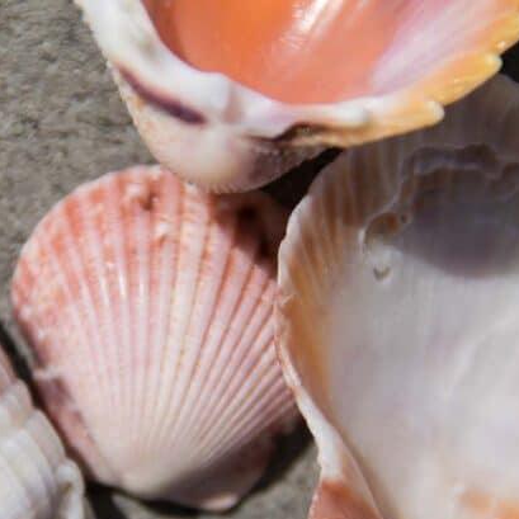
**Question:** What does the pink scallop shell at <159, 333> measure lengthwise? A rough figure will do.
**Answer:** 1 inch.

